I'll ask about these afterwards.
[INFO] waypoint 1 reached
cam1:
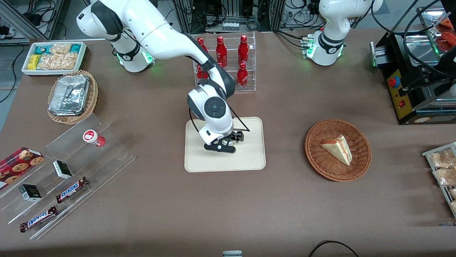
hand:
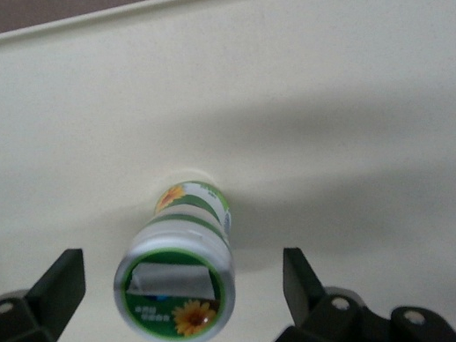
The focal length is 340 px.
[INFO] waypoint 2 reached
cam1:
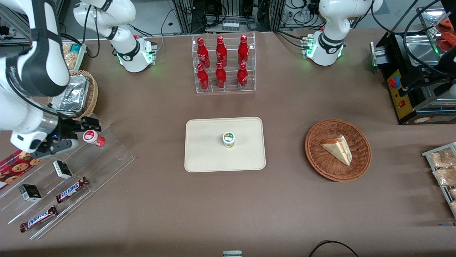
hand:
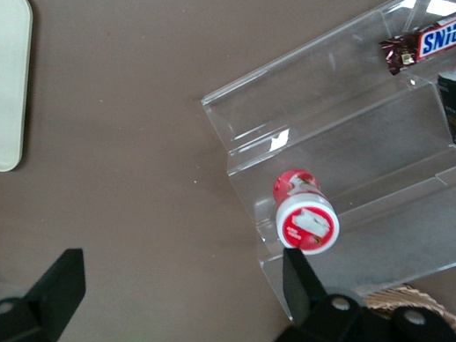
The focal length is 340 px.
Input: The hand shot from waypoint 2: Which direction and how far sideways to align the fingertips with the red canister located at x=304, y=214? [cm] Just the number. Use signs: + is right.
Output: 9.6
